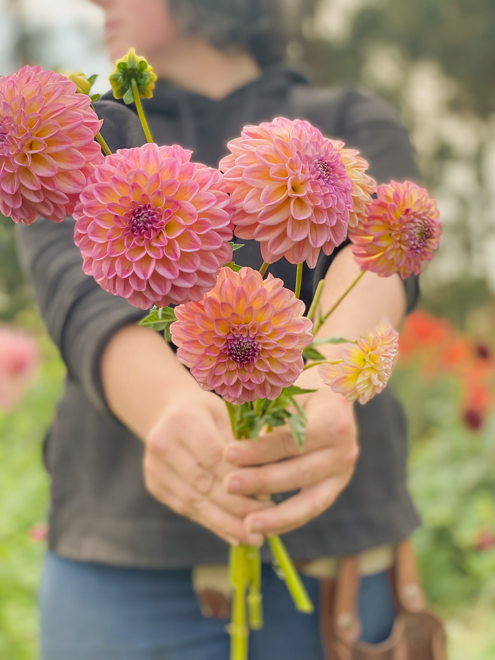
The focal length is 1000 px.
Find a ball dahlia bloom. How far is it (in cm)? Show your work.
Location: (153, 225)
Edges: (122, 149), (185, 301)
Apparent size = √((185 − 122)² + (301 − 149)²) = 165 px
True size ≈ 10.3 cm
Depth = focal length × true size / apparent size = 1000 × 10.3 / 165 = 62.4 cm
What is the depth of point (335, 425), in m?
0.860
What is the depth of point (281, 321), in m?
0.652
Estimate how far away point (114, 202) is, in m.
0.624
